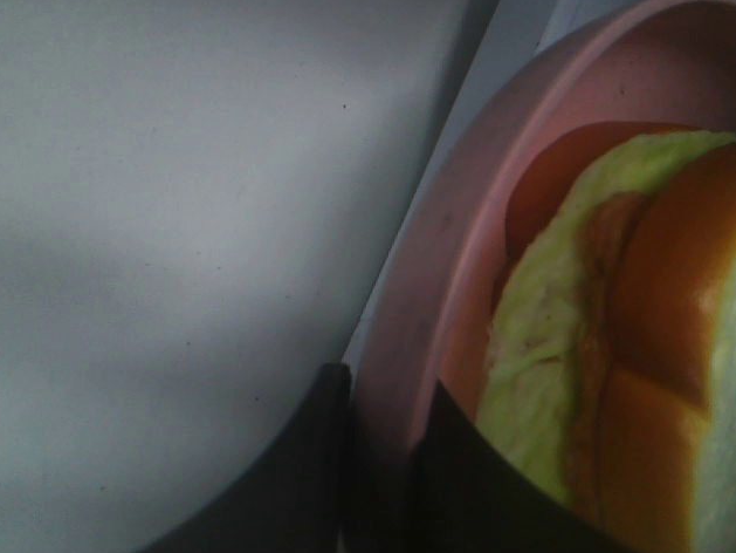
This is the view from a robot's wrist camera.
depth to the spot at (261, 144) (metres): 0.187
depth to the spot at (117, 432) (metres): 0.189
depth to the spot at (377, 39) (metres): 0.197
depth to the spot at (532, 528) (metres): 0.065
depth to the spot at (129, 464) (metres): 0.194
